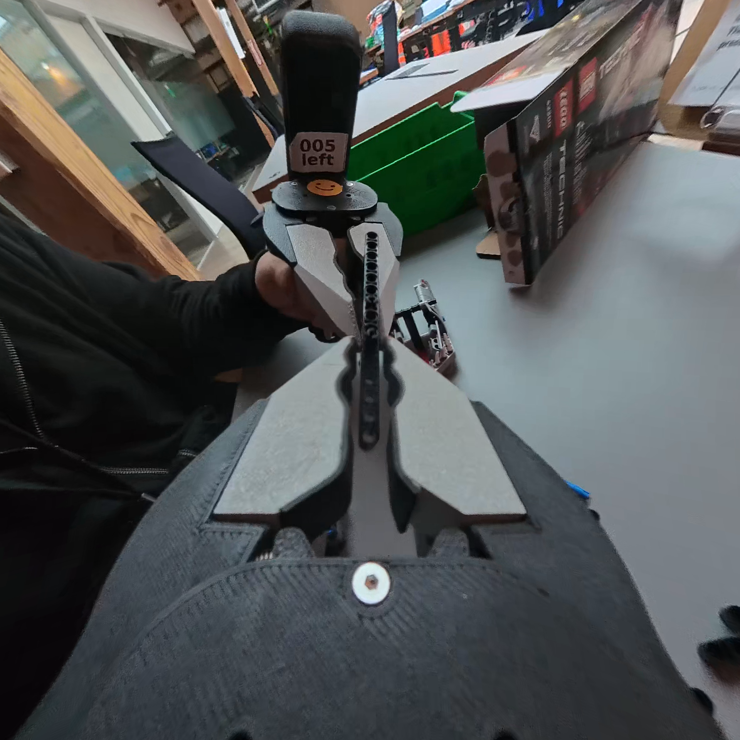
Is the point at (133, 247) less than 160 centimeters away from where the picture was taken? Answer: yes
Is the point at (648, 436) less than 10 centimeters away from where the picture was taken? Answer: no
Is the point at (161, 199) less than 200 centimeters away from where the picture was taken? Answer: no
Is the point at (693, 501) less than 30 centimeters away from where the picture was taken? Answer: yes
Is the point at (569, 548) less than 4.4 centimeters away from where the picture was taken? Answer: no
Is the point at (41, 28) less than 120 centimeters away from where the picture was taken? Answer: no
